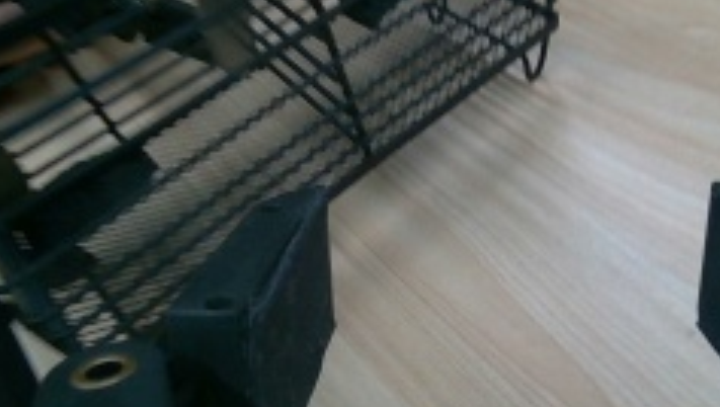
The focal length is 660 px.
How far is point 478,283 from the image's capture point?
221 mm

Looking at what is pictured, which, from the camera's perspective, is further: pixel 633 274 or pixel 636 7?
pixel 636 7

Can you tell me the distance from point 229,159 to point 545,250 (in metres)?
0.140

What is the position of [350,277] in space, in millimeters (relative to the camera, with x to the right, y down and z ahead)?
(-2, 26, 237)

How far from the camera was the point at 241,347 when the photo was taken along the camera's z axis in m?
0.070

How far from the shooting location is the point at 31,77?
1.174 ft

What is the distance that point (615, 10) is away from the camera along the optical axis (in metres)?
0.287

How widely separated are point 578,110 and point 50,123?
0.243m

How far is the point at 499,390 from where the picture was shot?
0.650 feet

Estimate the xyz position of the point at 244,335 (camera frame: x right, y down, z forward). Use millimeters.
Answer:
(-11, 13, 70)

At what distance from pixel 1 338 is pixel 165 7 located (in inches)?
5.71

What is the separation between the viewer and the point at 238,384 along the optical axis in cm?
7.1

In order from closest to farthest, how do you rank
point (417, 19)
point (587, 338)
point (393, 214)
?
point (587, 338), point (393, 214), point (417, 19)

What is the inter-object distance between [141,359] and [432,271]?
0.166 m

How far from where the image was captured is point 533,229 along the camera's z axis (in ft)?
0.749

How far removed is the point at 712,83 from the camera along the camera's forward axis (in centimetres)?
24.6

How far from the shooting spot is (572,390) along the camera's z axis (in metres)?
0.192

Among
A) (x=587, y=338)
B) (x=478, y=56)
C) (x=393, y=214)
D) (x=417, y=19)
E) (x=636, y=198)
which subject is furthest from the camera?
(x=417, y=19)

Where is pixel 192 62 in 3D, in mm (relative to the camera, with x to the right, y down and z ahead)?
(-81, -70, 339)

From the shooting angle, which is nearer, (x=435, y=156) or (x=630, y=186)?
(x=630, y=186)

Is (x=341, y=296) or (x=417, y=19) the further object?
(x=417, y=19)

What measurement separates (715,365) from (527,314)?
0.059 meters
